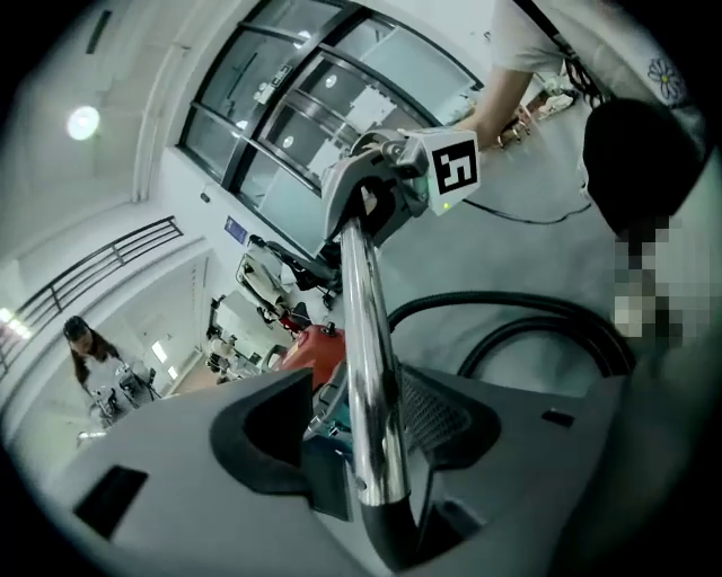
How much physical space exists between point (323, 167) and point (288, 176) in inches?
22.76

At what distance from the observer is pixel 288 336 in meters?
3.15

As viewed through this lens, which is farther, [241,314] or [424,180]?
[241,314]

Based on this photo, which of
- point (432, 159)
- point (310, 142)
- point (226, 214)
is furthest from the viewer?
point (226, 214)

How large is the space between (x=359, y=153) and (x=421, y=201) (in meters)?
0.10

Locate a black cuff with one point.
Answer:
(388, 535)

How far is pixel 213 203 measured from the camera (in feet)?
7.15

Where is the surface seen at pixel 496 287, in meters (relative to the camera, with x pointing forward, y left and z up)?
(0.528, -0.508, -0.005)

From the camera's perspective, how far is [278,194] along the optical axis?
93.04 inches

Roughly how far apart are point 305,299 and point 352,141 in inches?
89.53

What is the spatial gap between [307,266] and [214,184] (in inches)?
90.79

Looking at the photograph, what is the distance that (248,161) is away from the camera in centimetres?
212.6

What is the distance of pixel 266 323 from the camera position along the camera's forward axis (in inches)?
109.61

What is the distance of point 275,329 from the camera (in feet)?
9.89

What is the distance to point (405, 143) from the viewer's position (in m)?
0.15

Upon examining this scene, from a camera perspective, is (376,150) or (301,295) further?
(301,295)

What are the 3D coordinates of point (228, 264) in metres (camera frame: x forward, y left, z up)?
(2.800, 2.495, 0.428)

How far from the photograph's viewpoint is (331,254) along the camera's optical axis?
3.10 meters
